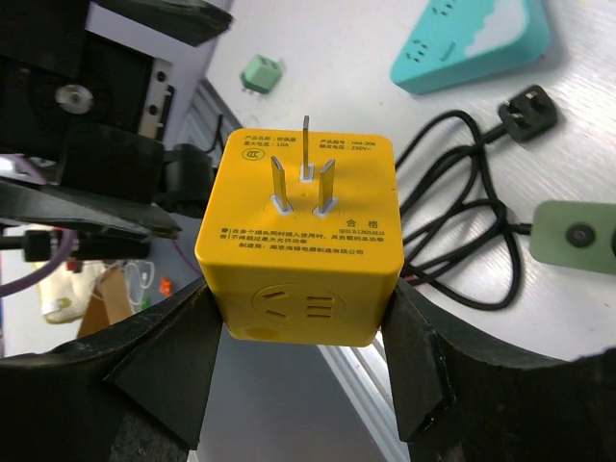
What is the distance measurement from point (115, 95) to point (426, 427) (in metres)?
0.229

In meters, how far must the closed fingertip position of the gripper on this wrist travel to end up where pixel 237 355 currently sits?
0.507

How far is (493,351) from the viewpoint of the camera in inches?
2.73

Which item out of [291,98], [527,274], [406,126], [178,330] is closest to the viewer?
[178,330]

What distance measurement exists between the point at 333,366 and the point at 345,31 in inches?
15.89

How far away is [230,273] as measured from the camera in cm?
10.8

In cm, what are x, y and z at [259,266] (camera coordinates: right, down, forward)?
(-1.5, 1.0, 10.4)

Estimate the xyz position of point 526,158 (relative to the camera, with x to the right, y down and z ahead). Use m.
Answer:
(0.171, -0.057, 0.304)

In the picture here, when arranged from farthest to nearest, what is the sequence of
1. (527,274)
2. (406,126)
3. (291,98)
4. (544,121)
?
(291,98)
(406,126)
(527,274)
(544,121)

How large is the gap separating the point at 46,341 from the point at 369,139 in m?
2.065

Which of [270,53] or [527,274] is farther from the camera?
[270,53]

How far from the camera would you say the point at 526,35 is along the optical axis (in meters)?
0.262

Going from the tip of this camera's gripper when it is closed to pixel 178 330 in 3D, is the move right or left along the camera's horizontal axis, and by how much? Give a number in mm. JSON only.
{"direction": "left", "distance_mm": 30}

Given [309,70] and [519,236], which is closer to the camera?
[519,236]

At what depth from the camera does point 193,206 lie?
1.562 ft

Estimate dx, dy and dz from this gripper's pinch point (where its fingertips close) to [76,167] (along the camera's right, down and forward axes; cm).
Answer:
(-12.4, -5.1, 5.3)

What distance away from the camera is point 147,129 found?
0.225m

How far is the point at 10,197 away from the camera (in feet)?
0.575

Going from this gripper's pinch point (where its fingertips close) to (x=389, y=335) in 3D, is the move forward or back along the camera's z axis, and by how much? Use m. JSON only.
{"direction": "back", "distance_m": 0.024}

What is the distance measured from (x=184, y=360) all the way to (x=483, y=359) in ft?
0.250

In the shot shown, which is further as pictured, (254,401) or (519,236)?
(254,401)

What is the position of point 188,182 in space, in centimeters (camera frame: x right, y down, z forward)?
(-15.7, -5.7, 46.7)

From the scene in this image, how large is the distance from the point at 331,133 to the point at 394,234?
0.154 ft

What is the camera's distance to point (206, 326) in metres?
0.121

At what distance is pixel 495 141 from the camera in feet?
1.055

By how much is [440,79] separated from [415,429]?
315 millimetres

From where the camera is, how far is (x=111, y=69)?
0.699ft
